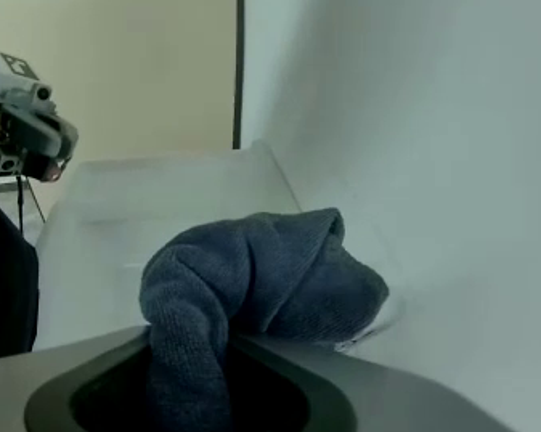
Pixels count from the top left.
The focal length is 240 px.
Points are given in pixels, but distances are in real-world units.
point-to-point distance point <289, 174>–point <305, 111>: 14.9cm
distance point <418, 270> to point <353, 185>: 14.4cm
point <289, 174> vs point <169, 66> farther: point <169, 66>
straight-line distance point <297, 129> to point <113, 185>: 43.0cm
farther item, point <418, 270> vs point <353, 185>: point <353, 185>
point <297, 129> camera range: 47.8cm
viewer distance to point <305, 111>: 43.7cm
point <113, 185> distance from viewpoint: 47.6cm
